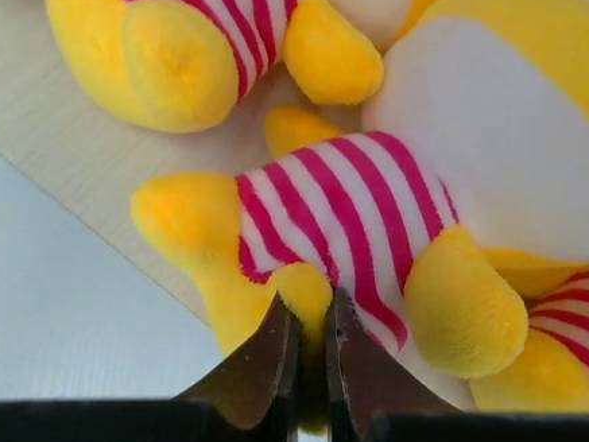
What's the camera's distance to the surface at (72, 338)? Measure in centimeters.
25.4

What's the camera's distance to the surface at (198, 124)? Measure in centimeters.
16.9

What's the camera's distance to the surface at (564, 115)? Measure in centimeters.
14.4

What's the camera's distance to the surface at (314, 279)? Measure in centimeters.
13.4

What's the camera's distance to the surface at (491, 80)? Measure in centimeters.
15.4

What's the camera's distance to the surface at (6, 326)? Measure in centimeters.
25.0

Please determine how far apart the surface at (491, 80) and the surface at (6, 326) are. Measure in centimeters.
23.2

